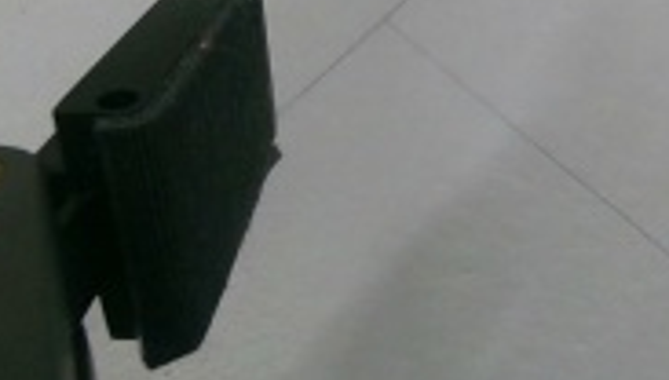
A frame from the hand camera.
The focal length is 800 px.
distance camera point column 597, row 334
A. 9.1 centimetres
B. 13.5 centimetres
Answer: B.
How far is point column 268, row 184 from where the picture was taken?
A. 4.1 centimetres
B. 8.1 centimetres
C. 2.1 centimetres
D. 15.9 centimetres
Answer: D.
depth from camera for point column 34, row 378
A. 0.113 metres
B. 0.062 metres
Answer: B.
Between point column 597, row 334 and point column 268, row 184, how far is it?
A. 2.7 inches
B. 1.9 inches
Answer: A.
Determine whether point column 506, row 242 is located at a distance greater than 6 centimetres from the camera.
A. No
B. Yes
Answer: B.
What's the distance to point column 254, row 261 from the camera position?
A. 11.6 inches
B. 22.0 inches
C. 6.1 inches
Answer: C.
